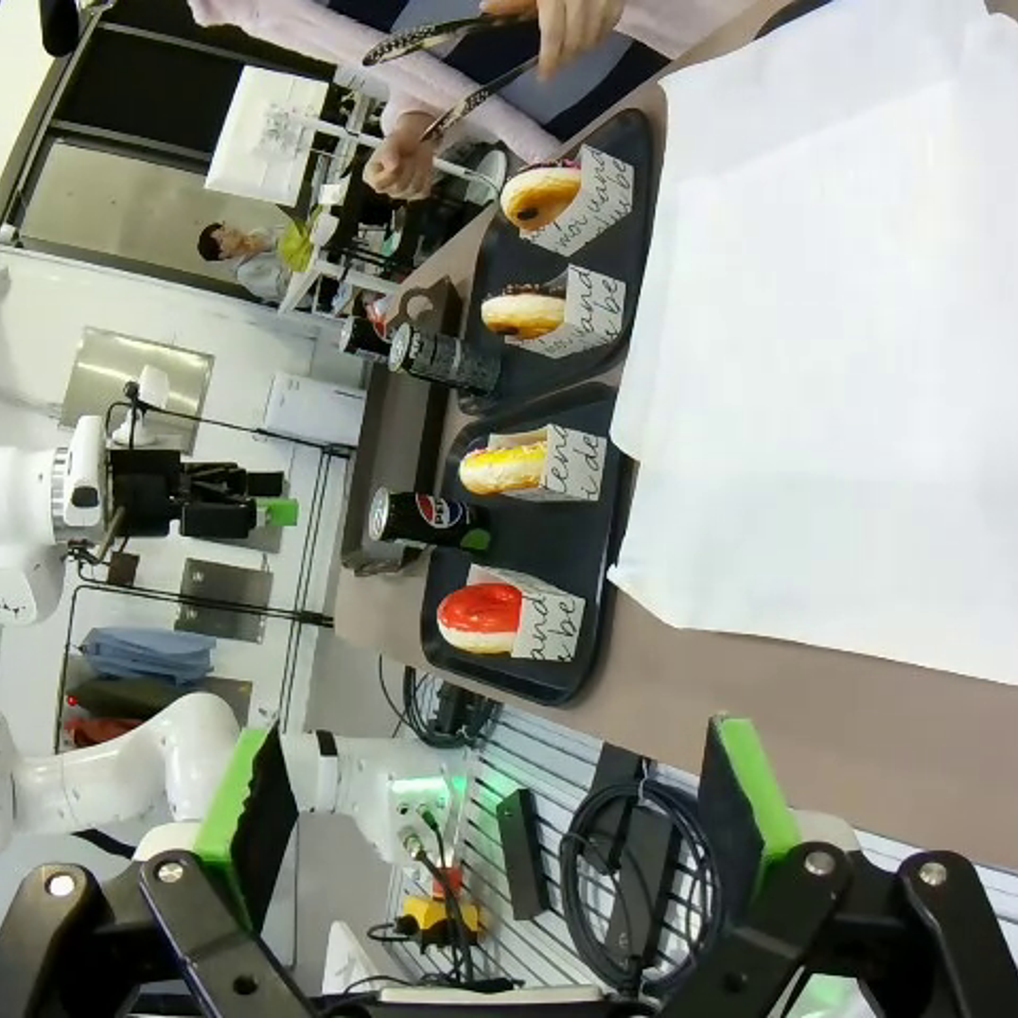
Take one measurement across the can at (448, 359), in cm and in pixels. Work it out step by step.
True size ≈ 11.6 cm
Opposite edges: (390, 345), (499, 373)
Size in the image = sqrt((499 - 390)^2 + (373 - 345)^2) = 113 px
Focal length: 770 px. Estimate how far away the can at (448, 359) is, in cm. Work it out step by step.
Depth = focal length * true size / size in the image = 770 * 11.6 / 113 = 79.0 cm
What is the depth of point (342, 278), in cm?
310.6
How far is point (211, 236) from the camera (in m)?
3.537
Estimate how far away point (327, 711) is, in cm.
401.2
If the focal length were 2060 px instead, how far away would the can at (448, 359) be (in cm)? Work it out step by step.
Depth = focal length * true size / size in the image = 2060 * 11.6 / 113 = 211.5 cm
